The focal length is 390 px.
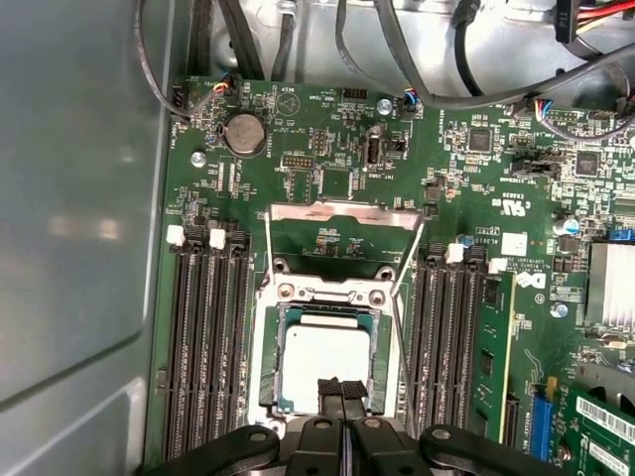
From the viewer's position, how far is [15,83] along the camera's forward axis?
0.340 feet

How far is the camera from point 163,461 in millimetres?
202

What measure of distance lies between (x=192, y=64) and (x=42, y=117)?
0.122 metres

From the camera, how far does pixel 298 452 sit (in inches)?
3.63

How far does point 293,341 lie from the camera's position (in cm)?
19.5

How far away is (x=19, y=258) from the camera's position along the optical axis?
110 millimetres

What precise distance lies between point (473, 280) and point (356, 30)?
15.2cm

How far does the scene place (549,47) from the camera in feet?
0.722

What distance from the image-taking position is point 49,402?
0.128 metres

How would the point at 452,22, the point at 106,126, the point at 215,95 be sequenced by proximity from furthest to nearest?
the point at 452,22 → the point at 215,95 → the point at 106,126

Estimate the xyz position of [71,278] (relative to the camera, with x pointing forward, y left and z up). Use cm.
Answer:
(13.5, 8.5, -1.2)

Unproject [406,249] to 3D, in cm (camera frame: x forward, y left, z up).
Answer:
(19.9, -4.5, -0.3)

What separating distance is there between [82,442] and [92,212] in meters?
0.094

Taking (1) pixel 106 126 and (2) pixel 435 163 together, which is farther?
(2) pixel 435 163

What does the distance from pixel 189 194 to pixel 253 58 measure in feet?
0.275

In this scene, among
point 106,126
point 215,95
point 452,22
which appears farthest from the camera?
point 452,22

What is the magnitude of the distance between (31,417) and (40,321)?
1.16 inches

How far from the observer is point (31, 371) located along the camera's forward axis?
4.65 inches

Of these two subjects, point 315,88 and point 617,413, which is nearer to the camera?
point 617,413

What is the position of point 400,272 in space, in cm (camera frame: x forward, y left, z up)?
(19.6, -4.1, -1.4)

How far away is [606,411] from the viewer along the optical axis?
16.0cm

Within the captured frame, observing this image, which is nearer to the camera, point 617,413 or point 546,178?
point 617,413

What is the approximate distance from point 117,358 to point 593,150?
25.8 cm
